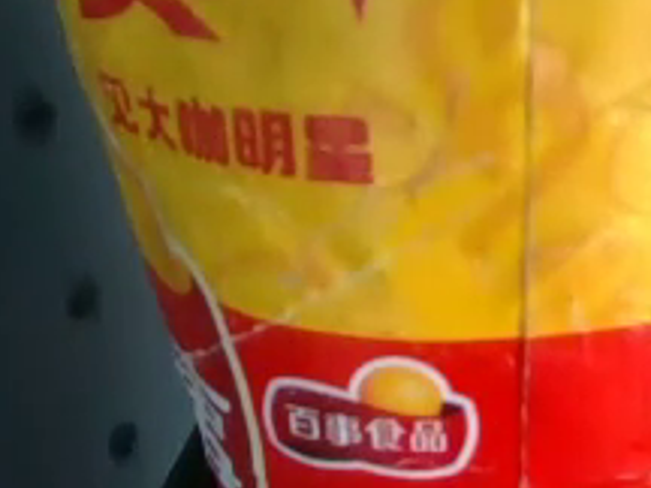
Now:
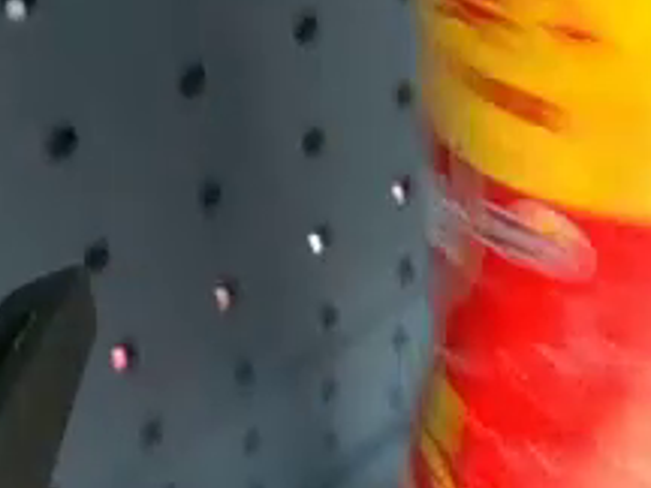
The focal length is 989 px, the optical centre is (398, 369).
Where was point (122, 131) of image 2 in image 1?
out of view
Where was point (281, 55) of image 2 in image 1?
[52, 343]
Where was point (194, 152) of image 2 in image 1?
out of view
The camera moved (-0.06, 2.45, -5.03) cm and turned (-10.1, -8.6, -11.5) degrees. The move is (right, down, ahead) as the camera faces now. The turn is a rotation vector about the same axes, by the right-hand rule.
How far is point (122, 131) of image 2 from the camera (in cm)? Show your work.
Match in image 1: out of view, so can't triangulate
Estimated depth ≈ 16.0 cm
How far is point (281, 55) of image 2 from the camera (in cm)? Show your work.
Match in image 1: (52, 343)
Lens distortion: small
With the camera's turn undone = (52, 343) rotated by (10.1, 8.6, 11.5) degrees = (233, 118)
Parallax in y = 118 - 55 = 63 px
Pixels from centre = 118 - 369 = -251 px
Depth = (focal length · move down - pixels from centre · move ahead) / parallax = (989 · 2.45 - (-251) · (-5.03)) / 63 = (2423.05 - 1262.53) / 63 = 1160.52 / 63 = 18.4 cm
